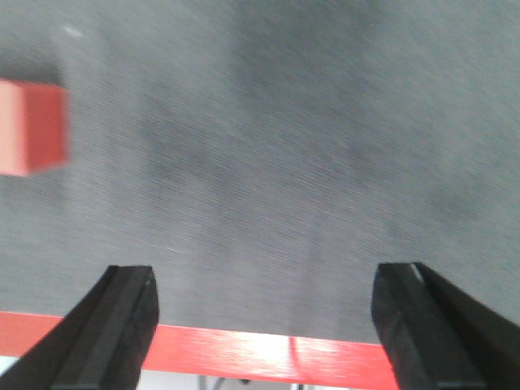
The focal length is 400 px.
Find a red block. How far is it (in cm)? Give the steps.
Location: (31, 127)
Endpoints: (34, 83), (34, 172)
Apparent size = 172 - 83 = 89 px
Real size ≈ 3.6 cm
Distance from the camera = focal length · real size / apparent size = 400 · 3.6 / 89 = 16.2 cm
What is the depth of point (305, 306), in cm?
19.3
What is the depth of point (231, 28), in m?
0.17
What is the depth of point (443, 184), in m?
0.17
